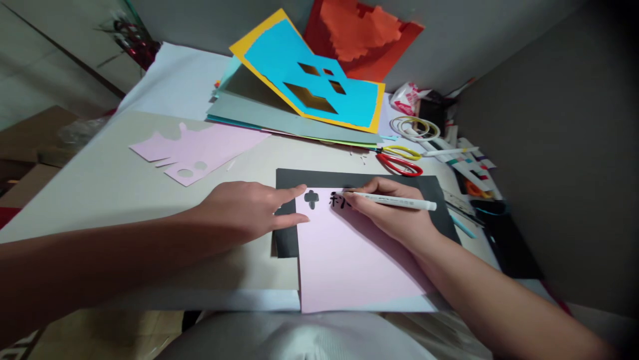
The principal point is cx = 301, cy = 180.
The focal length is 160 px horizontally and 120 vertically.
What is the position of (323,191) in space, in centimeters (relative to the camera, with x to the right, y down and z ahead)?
(3.4, 2.3, 23.8)

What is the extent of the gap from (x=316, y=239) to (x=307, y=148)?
7.42 inches

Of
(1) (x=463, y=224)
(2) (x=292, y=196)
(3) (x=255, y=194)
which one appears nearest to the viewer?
(3) (x=255, y=194)

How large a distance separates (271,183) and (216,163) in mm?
86

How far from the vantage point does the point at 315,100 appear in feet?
1.007

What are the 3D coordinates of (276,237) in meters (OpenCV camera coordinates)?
(-0.030, 0.092, 0.190)

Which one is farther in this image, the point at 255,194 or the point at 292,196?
the point at 292,196

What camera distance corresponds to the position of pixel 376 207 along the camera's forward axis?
18.4 centimetres

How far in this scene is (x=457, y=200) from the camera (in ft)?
0.959

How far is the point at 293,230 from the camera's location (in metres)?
0.205

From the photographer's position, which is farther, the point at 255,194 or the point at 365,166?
the point at 365,166

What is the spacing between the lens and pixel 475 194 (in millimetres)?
313

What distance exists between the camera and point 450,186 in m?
0.308

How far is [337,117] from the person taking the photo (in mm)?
300

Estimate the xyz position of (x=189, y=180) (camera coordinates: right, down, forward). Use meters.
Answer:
(-0.148, 0.001, 0.207)

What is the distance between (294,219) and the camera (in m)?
0.195

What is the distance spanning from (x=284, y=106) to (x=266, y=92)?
5.8 centimetres

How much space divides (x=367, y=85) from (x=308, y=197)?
0.376 m

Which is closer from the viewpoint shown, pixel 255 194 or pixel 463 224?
pixel 255 194

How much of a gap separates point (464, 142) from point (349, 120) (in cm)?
32.8

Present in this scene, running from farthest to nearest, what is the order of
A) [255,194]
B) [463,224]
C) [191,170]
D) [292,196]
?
[463,224] → [191,170] → [292,196] → [255,194]

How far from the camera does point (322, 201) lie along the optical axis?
231 mm

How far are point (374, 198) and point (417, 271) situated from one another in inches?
5.90
